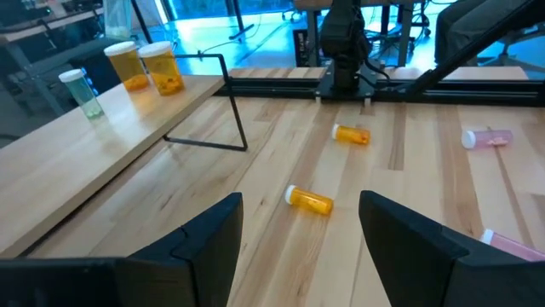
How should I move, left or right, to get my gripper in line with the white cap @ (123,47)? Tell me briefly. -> Left, as far as I can tell.
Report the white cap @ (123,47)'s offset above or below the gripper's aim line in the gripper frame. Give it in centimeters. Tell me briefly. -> Jog 6.9cm up.
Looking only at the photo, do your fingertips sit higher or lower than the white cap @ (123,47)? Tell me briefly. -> In the photo, the fingertips appear lower than the white cap @ (123,47).
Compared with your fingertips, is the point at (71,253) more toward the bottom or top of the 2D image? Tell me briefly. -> The point at (71,253) is nearer the bottom of the 2D image than the fingertips.
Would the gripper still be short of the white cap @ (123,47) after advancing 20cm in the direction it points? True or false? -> True
